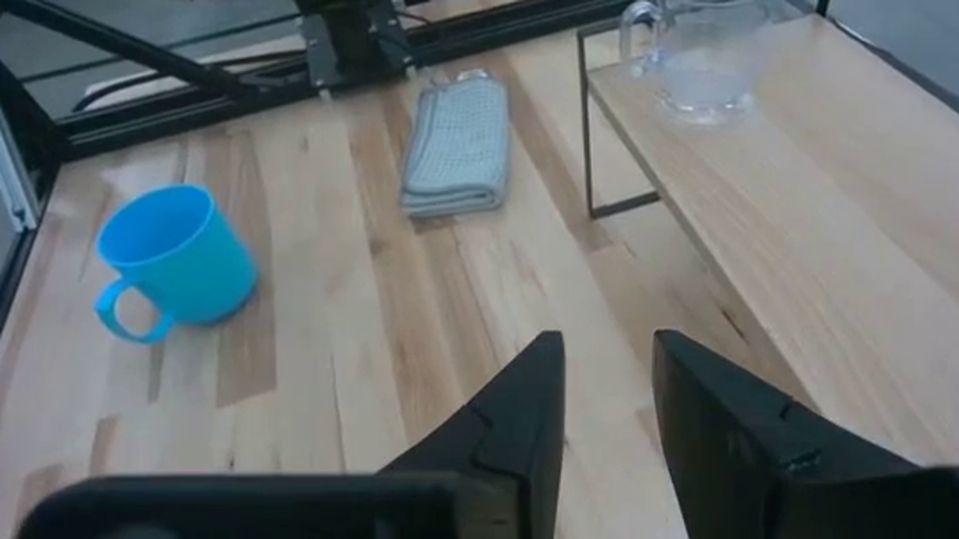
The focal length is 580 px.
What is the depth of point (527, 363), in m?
0.090
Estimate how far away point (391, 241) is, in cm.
53.5
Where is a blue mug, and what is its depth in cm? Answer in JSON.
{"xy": [179, 256], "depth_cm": 42.6}
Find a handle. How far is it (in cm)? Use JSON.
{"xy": [108, 300], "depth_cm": 41.2}
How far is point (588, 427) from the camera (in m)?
0.400
